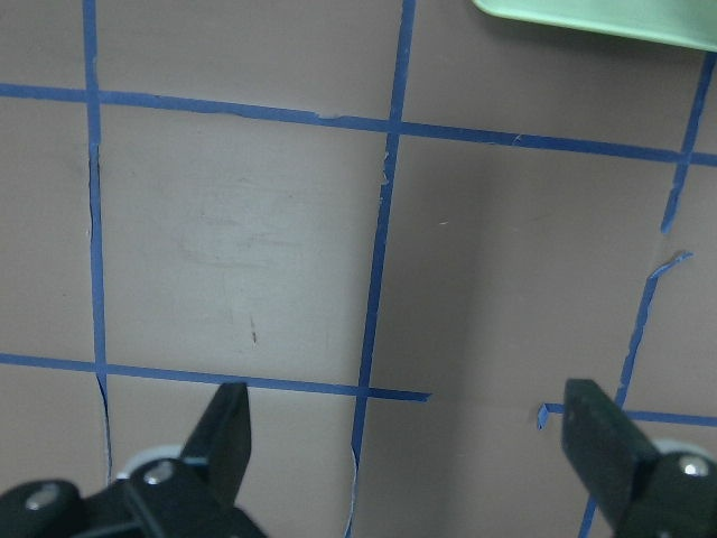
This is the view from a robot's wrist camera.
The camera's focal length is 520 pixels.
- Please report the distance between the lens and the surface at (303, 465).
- About 50.2 centimeters
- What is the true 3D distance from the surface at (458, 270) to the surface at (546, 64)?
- About 17.7 centimeters
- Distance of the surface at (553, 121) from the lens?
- About 41.9 centimeters
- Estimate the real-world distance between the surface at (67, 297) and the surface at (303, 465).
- About 26.2 centimeters
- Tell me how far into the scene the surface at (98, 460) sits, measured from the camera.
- About 49.9 centimeters
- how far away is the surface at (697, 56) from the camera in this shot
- About 40.6 centimeters
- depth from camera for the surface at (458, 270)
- About 45.1 centimeters
